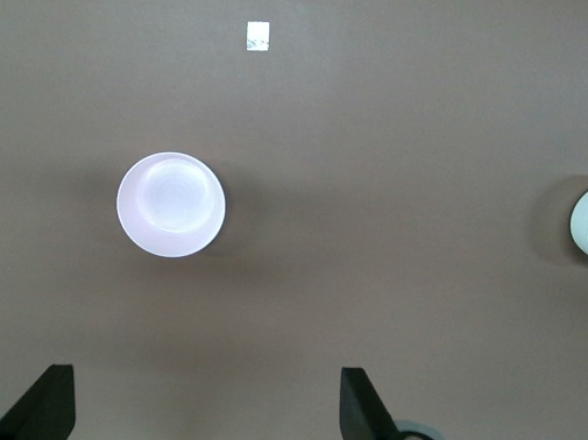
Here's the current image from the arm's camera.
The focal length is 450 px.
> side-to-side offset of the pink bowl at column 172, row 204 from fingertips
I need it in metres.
left by 0.067 metres
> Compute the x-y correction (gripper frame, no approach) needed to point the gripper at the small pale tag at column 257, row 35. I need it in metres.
right by 0.032 metres and up by 0.219 metres
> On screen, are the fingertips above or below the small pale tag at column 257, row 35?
below
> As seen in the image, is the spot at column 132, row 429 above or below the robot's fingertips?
below
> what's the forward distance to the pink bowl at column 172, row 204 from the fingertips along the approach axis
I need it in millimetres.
approx. 377 millimetres
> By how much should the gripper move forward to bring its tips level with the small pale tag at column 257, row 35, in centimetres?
approx. 35.2 centimetres
